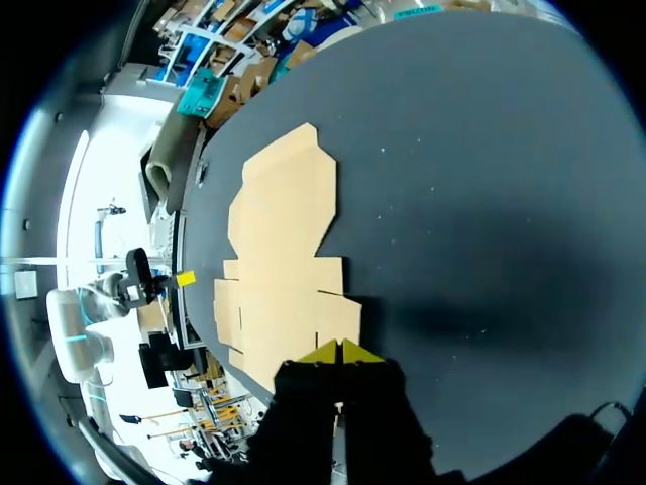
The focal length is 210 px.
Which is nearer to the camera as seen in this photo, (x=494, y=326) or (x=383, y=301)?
(x=494, y=326)

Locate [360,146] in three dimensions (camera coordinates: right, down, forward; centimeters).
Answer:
(2.5, -12.0, 20.1)

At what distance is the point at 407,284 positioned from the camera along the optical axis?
0.170 metres

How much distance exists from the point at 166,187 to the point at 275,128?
82.69 inches

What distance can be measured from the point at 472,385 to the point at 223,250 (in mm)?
465

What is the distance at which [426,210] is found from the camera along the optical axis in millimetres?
161

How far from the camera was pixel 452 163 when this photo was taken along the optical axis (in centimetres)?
14.5

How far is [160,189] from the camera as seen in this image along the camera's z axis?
1.504 metres

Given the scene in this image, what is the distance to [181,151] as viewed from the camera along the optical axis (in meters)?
1.371

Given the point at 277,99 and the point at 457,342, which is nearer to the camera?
the point at 457,342

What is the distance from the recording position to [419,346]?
0.525ft

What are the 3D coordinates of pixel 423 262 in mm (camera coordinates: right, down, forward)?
(70, 3, 162)

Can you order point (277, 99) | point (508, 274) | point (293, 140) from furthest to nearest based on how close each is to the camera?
point (277, 99), point (293, 140), point (508, 274)

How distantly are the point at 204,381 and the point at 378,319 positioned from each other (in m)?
3.601

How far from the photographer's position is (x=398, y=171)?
17.6cm

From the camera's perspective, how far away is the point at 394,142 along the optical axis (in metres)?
0.178

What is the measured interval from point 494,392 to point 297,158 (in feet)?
1.126

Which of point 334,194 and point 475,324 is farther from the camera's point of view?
point 334,194

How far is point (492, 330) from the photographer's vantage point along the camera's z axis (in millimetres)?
123

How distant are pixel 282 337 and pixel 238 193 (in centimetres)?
27.7

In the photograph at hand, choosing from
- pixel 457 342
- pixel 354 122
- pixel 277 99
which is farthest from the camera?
pixel 277 99

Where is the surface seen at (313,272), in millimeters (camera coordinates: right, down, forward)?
(-27, 15, 236)

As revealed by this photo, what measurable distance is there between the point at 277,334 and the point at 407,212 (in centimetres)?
23.2
